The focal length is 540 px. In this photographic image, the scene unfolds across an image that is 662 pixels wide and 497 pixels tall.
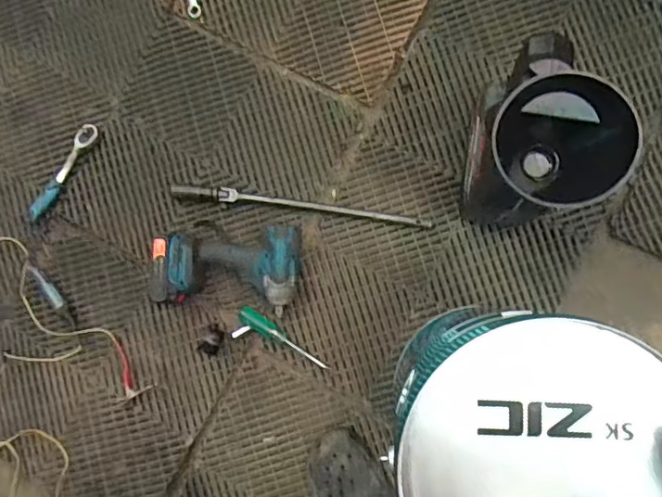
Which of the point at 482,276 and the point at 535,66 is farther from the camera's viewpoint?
the point at 482,276

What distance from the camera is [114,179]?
950 millimetres

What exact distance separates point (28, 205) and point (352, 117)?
0.596 metres

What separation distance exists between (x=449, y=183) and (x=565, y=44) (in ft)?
1.015

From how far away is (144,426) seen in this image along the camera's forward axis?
0.914m

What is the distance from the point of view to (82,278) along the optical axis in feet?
3.087

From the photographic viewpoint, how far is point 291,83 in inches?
37.01

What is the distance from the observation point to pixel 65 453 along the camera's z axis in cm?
93.8

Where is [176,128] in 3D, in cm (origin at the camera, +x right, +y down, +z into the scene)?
(-26.9, -20.9, 94.2)

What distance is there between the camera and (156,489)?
3.011 feet

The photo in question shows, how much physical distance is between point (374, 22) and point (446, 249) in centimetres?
41.0

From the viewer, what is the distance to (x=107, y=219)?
0.952 m

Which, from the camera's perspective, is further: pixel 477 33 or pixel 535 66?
pixel 477 33

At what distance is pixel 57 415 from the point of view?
3.085ft

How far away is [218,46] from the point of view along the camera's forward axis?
3.120ft

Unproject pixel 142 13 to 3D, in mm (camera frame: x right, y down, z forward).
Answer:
(-331, -412, 947)

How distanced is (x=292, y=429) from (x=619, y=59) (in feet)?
2.682

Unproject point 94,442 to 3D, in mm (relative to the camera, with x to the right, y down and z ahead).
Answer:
(-405, 332, 924)

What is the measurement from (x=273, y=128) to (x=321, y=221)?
18.4 centimetres

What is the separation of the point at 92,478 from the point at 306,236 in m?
0.554
